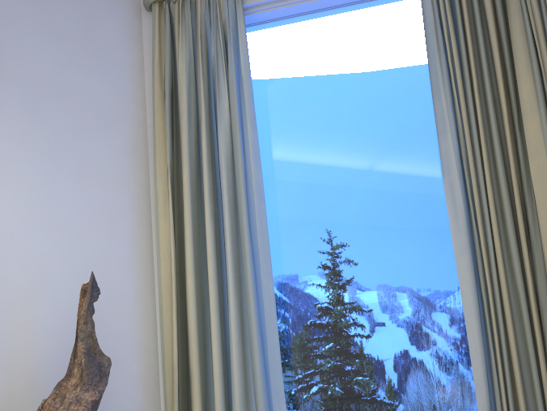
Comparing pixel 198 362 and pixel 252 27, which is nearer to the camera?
pixel 198 362

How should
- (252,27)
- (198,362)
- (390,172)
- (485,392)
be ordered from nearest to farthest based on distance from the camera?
(485,392) < (198,362) < (390,172) < (252,27)

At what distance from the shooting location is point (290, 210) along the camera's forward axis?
93.8 inches

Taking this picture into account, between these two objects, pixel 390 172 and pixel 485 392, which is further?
pixel 390 172

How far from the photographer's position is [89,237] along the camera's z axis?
2.29m

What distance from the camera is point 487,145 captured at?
7.14 ft

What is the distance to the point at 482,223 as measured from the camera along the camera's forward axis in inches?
83.2

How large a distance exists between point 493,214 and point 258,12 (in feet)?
3.45

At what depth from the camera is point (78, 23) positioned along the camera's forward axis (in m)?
2.46

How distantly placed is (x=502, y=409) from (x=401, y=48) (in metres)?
1.18

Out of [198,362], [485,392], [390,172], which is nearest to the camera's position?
[485,392]

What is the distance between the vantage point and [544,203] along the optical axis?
79.6 inches

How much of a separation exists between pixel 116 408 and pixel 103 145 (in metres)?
0.86

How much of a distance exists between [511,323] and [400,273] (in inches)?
14.6

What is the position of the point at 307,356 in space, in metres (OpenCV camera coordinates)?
(0.11, 0.48, 2.27)

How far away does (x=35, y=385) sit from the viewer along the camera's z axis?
2093 mm

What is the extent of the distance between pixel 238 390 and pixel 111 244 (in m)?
0.63

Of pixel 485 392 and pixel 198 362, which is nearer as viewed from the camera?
pixel 485 392

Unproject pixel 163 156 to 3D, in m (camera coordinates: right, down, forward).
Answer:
(-0.37, -0.16, 2.40)

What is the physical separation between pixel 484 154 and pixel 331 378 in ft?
2.69

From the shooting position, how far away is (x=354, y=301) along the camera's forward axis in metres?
2.27

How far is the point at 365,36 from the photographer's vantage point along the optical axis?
2446 millimetres

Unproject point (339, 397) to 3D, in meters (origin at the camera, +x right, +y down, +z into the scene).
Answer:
(0.21, 0.60, 2.21)
